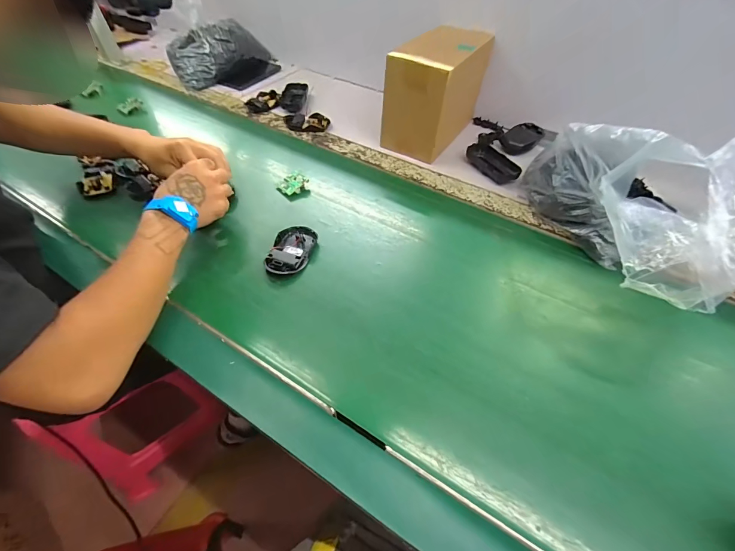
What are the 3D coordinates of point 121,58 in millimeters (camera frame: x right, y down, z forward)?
(-689, -608, 940)

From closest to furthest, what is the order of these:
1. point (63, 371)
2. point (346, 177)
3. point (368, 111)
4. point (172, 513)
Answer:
point (63, 371) < point (346, 177) < point (368, 111) < point (172, 513)

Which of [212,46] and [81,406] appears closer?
[81,406]

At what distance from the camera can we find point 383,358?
42.4 centimetres

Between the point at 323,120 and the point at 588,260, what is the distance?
57.8 centimetres

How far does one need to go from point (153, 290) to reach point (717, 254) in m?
0.620

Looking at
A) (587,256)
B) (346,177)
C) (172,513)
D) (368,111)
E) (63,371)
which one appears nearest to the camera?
(63,371)

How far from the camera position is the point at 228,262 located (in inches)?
19.21

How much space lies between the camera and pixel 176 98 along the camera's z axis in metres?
0.808

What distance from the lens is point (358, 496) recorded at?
304mm

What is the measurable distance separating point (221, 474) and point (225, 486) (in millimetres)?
36

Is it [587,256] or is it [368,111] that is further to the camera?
[368,111]

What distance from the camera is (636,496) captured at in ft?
1.068

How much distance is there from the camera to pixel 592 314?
1.456 ft

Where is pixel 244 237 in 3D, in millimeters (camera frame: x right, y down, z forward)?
(-193, -59, 525)

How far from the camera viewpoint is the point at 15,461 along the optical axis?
0.799 metres

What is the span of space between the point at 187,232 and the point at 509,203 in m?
0.508

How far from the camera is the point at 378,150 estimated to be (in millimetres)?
675

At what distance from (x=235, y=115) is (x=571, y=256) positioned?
0.734 meters

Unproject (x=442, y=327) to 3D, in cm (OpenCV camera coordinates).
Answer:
(10.0, 6.9, 44.3)

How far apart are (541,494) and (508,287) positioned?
24.8 centimetres

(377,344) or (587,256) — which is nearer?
(377,344)

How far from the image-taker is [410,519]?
0.966 feet
